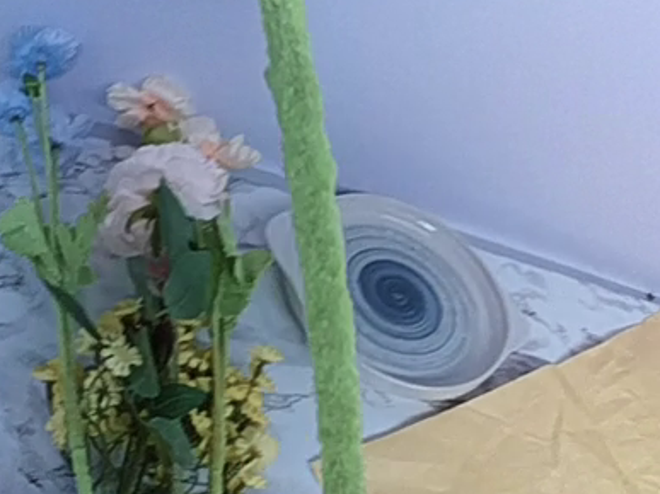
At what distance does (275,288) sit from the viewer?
1.333ft

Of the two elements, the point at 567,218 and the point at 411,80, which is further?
the point at 567,218

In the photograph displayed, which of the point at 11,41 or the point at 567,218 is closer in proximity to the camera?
the point at 11,41

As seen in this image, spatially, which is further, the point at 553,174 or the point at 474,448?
the point at 553,174

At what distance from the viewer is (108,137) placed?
1.467 ft

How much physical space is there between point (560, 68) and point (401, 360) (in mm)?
274

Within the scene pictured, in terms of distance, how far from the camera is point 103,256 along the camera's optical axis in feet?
1.201

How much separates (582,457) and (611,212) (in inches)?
10.89

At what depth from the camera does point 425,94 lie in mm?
462

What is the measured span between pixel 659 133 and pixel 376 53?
28.7cm

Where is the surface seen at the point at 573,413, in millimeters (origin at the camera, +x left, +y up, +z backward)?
(-191, -132, -413)

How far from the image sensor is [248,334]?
0.372m

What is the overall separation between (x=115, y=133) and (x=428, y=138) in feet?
0.883

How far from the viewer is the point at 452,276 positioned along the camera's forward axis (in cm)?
47.6

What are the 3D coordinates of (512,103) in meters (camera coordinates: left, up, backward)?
(-0.156, 0.123, -0.466)

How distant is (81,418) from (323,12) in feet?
1.068

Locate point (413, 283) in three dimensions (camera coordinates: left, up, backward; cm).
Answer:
(-6.6, -2.9, -45.1)

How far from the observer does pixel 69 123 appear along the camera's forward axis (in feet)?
1.450

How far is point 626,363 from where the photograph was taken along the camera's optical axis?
496mm

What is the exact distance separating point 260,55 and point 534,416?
1.141ft

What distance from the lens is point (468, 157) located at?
50.5 centimetres

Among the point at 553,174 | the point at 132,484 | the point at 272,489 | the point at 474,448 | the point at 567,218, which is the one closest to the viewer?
the point at 132,484

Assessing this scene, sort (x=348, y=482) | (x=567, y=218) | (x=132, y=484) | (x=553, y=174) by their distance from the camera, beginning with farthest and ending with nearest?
(x=567, y=218) → (x=553, y=174) → (x=132, y=484) → (x=348, y=482)
